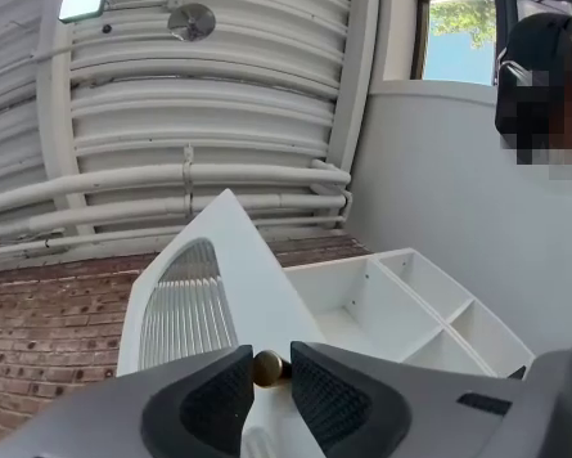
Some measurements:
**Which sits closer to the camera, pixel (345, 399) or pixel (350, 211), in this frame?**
pixel (345, 399)

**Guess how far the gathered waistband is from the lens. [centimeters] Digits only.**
not in view

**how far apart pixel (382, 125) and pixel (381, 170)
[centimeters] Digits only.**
31.8

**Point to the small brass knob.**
(266, 366)

